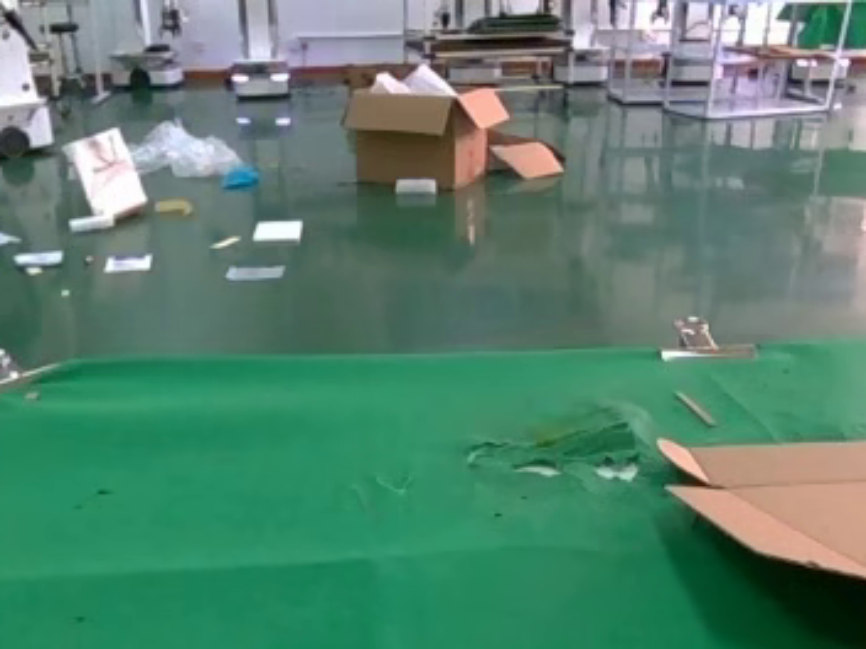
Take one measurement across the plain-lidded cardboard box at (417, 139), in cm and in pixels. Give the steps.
Physical span ≈ 54.5 cm
Opposite edges: (355, 141), (486, 138)
Span in pixels = sqrt((486 - 355)^2 + (141 - 138)^2) = 131 px
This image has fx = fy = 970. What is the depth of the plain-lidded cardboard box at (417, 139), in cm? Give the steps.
Distance = focal length * physical span / span in pixels = 970 * 54.5 / 131 = 403.5 cm
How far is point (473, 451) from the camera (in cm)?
66.3
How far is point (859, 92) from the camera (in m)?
5.326
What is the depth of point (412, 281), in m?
3.162
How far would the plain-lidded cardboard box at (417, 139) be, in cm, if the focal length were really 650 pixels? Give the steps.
Distance = focal length * physical span / span in pixels = 650 * 54.5 / 131 = 270.4 cm
